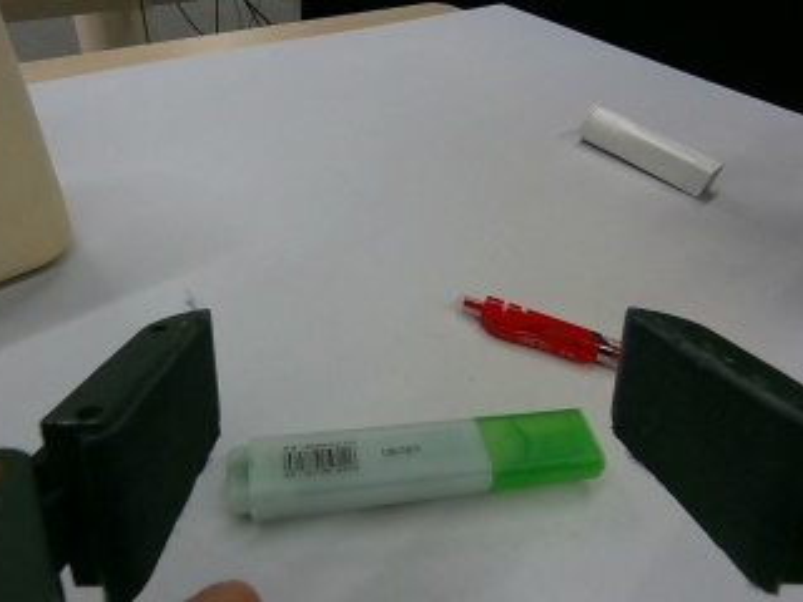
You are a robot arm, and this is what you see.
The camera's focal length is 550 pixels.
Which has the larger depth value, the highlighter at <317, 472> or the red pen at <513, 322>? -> The red pen
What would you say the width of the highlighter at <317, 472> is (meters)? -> 0.024 meters
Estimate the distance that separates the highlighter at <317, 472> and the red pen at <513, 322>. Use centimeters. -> 10.9 centimeters
